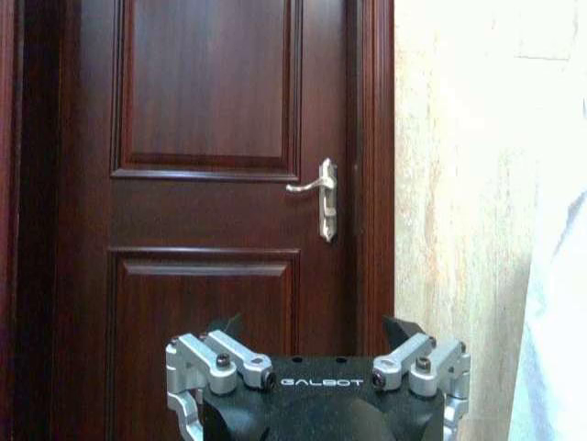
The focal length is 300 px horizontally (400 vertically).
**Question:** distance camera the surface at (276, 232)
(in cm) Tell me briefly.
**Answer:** Close to 71.3cm.

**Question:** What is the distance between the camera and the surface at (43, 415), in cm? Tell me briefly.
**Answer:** About 64.3cm from the camera.

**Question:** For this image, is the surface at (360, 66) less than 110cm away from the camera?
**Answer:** Yes

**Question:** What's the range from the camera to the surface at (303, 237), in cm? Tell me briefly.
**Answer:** Maybe 71.7cm.

